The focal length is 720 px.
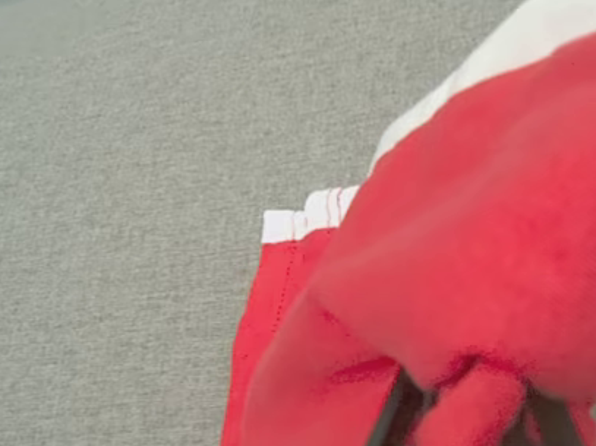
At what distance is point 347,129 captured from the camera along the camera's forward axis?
10.82 inches

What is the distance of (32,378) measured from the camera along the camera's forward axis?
28.0 cm

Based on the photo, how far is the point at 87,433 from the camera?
25.9 cm

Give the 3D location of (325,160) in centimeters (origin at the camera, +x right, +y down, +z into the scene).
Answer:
(1.1, -2.3, 27.2)

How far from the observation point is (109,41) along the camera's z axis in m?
0.372

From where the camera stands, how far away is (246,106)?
0.304 metres

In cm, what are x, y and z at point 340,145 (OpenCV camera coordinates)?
(1.7, -2.8, 27.3)

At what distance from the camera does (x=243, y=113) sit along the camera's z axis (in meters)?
0.303

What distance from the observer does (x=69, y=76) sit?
1.201 ft

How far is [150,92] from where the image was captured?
334 millimetres

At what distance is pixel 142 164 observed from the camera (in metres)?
0.311

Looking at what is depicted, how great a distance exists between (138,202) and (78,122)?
0.064 metres

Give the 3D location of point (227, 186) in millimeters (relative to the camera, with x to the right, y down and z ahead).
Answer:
(-25, -13, 286)
